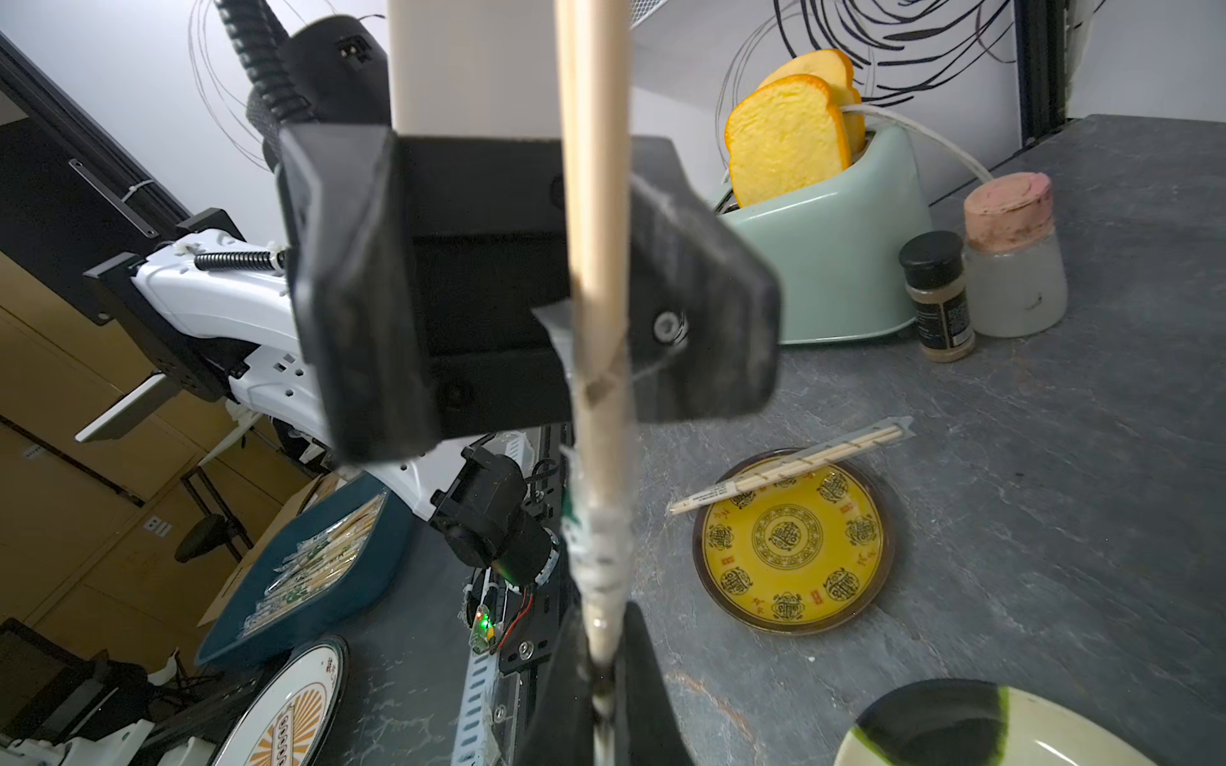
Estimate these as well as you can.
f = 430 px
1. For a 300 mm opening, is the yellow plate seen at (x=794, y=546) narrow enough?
Yes
